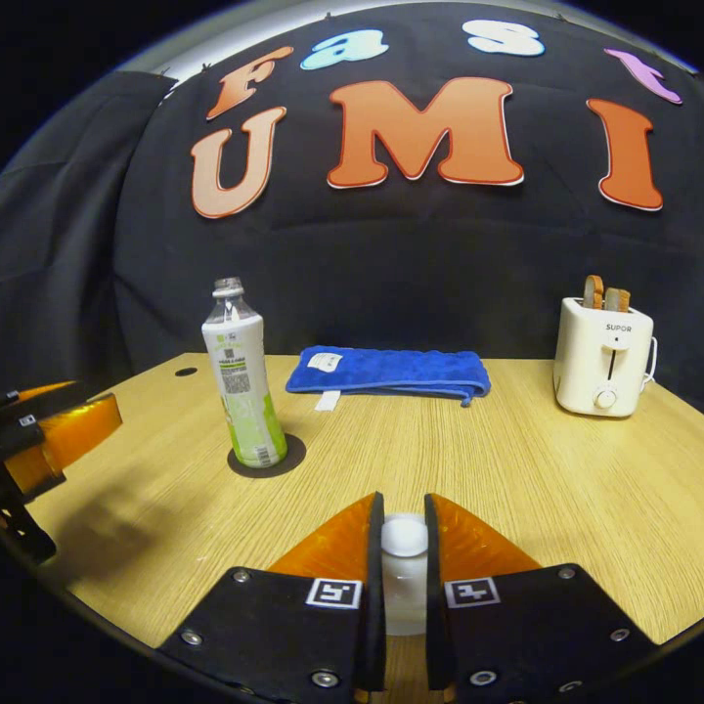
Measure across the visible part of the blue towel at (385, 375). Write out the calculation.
Real span ≈ 32.4 cm
Edge pixels: (293, 372), (488, 380)
Apparent span = √((488 - 293)² + (380 - 372)²) = 195 px
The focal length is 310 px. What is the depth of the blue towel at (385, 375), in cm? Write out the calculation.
Distance from the camera = focal length × real span / apparent span = 310 × 32.4 / 195 = 51.5 cm
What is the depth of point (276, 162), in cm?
48.3
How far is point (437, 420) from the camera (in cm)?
39.9
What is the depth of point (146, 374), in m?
0.54
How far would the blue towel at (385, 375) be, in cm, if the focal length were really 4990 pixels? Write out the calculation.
Distance from the camera = focal length × real span / apparent span = 4990 × 32.4 / 195 = 829.1 cm
